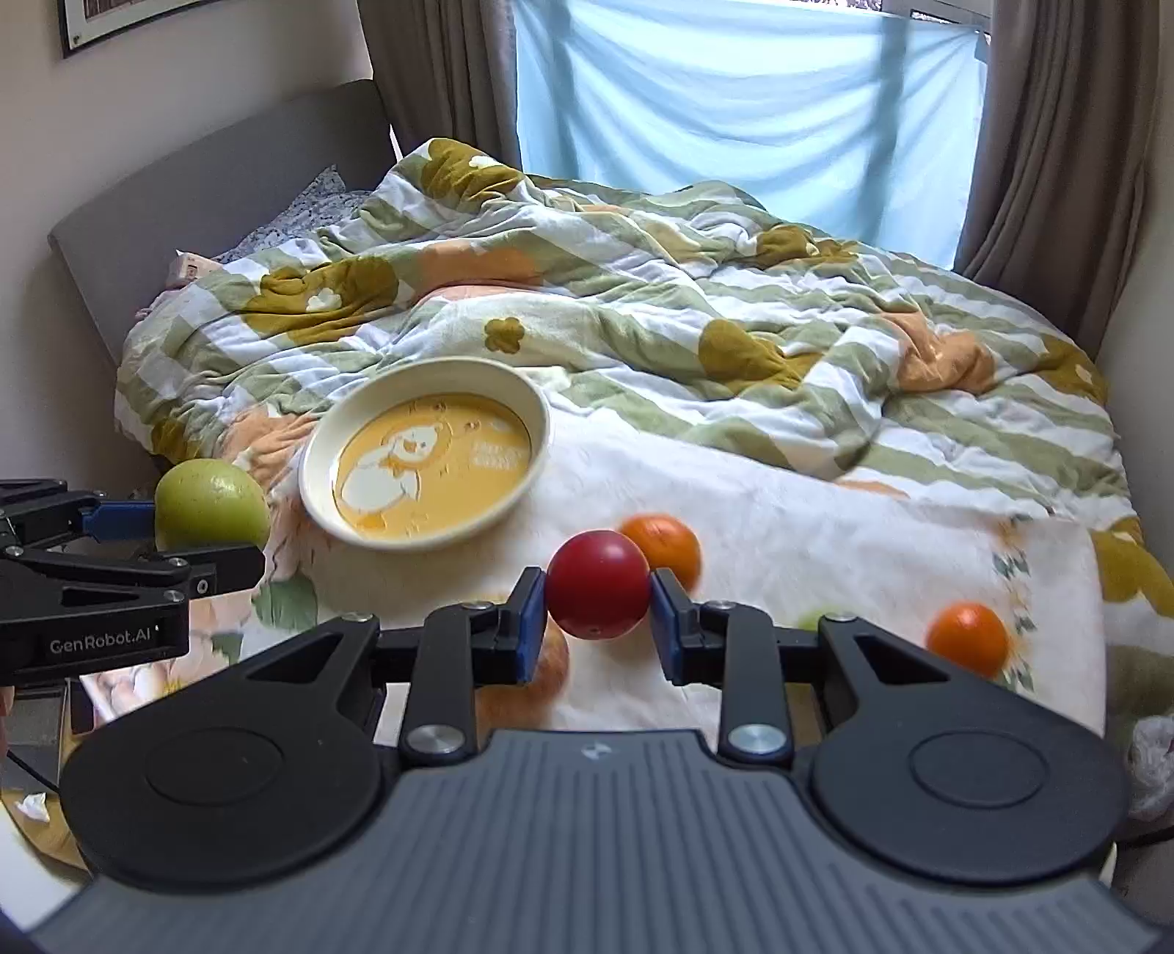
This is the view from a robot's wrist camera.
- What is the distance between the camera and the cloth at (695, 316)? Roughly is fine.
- Around 774 millimetres.
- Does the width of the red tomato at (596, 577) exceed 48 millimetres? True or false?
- False.
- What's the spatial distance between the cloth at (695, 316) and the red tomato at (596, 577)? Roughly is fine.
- Around 699 millimetres.
